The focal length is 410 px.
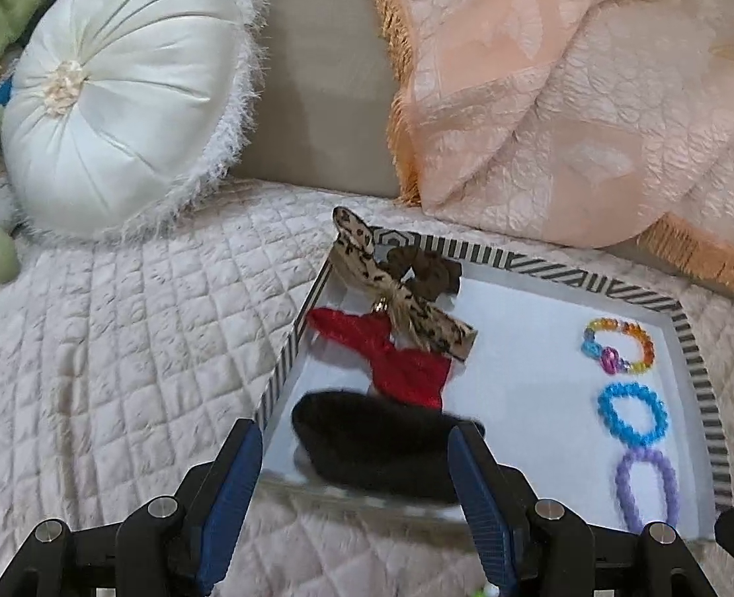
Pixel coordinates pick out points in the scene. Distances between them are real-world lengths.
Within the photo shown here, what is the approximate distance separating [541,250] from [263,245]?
0.290 metres

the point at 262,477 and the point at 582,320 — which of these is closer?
the point at 262,477

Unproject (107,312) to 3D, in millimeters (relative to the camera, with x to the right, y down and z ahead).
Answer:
(-236, 8, 320)

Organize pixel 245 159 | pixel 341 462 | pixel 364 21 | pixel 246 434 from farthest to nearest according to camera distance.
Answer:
pixel 245 159 → pixel 364 21 → pixel 341 462 → pixel 246 434

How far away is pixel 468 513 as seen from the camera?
9.1cm

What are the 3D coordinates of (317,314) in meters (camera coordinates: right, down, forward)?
(-0.034, 0.011, 0.278)

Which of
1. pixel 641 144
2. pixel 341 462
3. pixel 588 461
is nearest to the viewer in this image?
pixel 341 462

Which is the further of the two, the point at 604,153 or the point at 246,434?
the point at 604,153

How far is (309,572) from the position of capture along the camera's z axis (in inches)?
7.27

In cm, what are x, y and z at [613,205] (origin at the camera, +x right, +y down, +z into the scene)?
(25.4, -10.1, 36.1)

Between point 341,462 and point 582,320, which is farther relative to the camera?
point 582,320

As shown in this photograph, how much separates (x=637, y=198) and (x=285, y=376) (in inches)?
14.77

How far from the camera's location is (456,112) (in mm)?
360

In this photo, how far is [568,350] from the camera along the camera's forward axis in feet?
0.994

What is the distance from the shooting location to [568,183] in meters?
0.376

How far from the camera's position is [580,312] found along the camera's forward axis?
1.099 feet

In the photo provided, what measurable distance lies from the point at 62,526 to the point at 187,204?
1.232 feet

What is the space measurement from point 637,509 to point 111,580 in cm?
28.8

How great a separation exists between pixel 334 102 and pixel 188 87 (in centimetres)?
17.6

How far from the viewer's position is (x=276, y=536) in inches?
7.82

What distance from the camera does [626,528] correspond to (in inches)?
7.74

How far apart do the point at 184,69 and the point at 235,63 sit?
0.179 ft

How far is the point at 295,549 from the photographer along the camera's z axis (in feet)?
0.637
